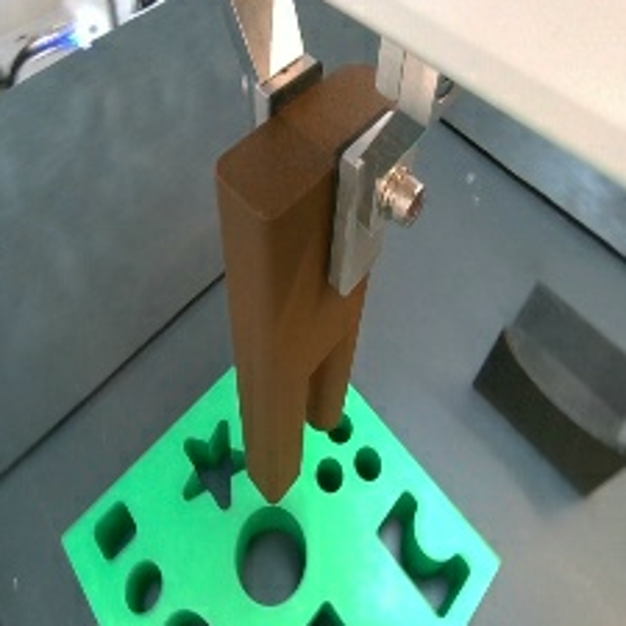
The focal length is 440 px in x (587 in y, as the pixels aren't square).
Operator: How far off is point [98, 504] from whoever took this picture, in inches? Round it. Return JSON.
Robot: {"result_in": 13}
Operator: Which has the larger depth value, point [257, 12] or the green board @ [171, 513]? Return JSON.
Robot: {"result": "green board @ [171, 513]"}
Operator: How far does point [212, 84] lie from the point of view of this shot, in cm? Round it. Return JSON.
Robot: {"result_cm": 45}
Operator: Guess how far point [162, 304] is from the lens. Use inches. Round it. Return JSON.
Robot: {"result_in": 17}
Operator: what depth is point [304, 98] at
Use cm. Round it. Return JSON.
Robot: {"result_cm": 13}
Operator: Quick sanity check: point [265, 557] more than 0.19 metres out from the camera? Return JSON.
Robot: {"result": true}
